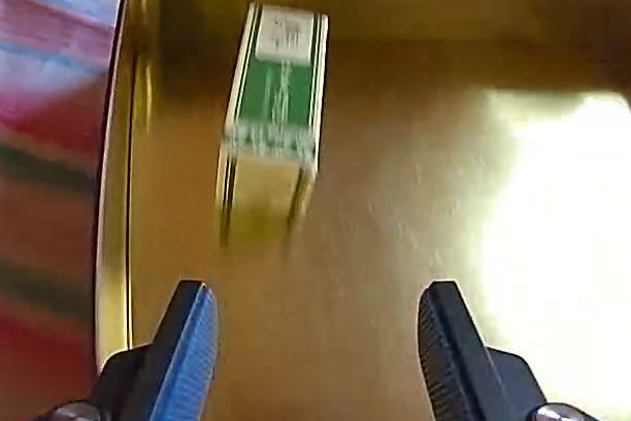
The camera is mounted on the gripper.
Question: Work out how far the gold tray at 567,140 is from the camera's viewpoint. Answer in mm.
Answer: 263 millimeters

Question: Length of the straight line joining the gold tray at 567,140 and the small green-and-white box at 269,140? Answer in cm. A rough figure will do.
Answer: 14 centimeters

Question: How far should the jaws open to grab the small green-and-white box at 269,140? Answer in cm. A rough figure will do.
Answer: 3 centimeters

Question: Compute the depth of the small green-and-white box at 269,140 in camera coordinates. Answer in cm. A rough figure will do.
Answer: 20 centimeters

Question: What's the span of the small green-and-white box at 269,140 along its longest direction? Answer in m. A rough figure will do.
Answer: 0.08 meters

